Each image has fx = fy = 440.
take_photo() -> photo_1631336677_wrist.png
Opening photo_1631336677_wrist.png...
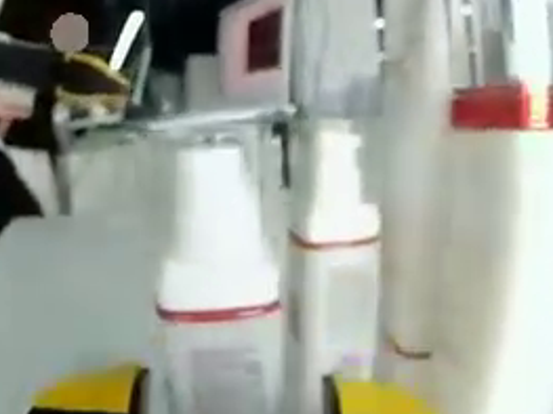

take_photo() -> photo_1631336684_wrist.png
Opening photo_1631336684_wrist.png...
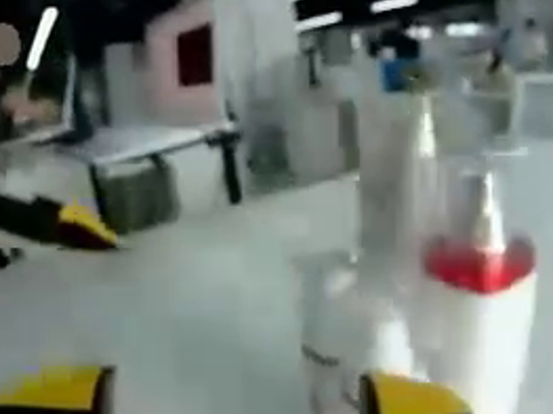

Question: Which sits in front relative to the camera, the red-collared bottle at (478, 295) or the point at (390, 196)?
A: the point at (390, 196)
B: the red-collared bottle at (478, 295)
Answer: B

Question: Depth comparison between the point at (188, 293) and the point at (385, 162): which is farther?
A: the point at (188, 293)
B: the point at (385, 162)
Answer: A

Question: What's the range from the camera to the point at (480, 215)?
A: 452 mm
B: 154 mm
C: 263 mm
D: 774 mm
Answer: B

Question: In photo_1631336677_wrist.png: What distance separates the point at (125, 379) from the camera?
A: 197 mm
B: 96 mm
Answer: B

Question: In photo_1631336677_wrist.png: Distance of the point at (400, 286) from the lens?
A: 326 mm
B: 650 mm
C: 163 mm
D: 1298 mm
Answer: C

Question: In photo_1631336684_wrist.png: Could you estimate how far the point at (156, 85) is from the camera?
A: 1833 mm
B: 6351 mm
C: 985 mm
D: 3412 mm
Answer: C

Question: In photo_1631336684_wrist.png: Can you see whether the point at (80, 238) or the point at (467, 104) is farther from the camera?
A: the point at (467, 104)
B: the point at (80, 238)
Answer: A

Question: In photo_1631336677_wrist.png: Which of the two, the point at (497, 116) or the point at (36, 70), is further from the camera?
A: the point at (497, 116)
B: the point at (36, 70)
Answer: B

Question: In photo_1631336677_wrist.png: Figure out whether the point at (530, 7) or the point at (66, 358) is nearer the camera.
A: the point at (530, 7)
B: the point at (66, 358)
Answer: A

